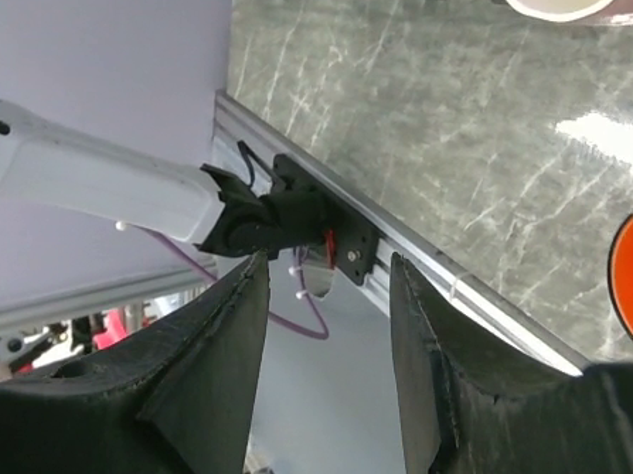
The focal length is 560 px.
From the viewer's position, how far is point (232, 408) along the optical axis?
0.366 ft

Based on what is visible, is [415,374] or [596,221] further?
[596,221]

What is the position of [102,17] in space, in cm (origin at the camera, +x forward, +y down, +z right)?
(67.1, -26.7, -26.0)

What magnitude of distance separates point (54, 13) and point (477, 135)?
1.697ft

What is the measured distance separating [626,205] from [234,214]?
1.073ft

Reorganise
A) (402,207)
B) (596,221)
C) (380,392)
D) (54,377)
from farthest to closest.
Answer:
(380,392) > (402,207) > (596,221) > (54,377)

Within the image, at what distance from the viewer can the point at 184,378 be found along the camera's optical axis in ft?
0.263

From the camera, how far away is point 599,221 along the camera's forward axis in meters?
0.347

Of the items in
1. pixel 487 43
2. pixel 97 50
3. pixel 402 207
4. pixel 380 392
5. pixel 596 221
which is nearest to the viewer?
pixel 596 221

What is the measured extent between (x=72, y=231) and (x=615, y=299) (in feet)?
2.358

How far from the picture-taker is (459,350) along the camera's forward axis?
8.4 centimetres

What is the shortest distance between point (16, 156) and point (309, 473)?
0.573m

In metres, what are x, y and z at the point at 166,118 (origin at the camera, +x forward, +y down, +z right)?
(0.784, -0.168, -0.210)

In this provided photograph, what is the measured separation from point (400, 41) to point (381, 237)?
0.185 m

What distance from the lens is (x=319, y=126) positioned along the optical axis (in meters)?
0.603

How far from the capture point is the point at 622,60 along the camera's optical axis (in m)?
0.314

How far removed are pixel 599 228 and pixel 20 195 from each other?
397mm

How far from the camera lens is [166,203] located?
1.564ft

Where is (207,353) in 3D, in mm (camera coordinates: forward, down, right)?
(92, 19, -17)

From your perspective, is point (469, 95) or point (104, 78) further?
point (104, 78)

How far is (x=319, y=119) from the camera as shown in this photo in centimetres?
60.1

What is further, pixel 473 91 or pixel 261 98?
pixel 261 98

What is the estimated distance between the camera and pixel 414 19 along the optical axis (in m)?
0.452
